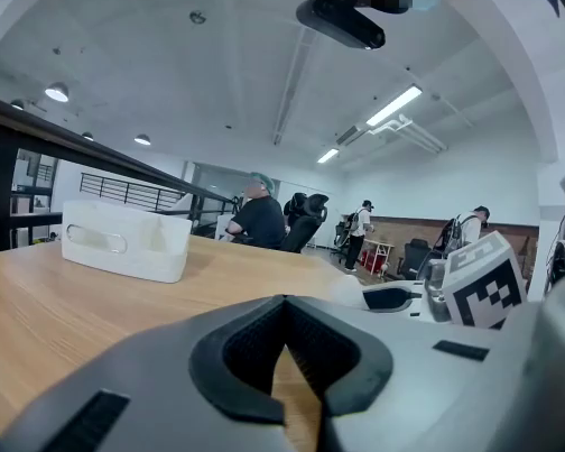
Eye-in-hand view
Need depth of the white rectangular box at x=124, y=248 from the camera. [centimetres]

Around 21.2 centimetres

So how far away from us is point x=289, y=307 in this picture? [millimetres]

Around 101 millimetres

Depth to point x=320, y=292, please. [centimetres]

Around 37.8 centimetres

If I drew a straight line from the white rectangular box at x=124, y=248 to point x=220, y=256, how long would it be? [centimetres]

Around 28.2 centimetres

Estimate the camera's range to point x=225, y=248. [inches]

Around 22.8 inches

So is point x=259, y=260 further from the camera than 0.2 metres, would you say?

Yes

